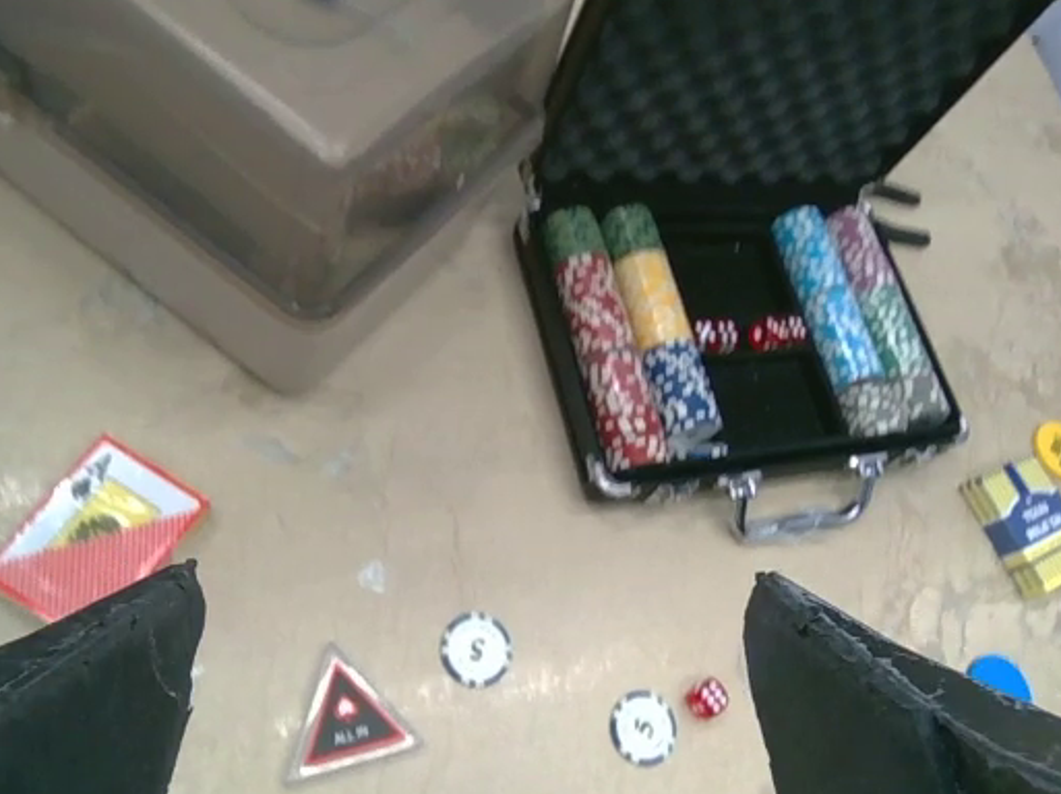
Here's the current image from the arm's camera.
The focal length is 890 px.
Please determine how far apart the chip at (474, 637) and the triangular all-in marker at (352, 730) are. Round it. 0.08 meters
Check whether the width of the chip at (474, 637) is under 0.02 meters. no
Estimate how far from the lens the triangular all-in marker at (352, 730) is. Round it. 0.45 meters
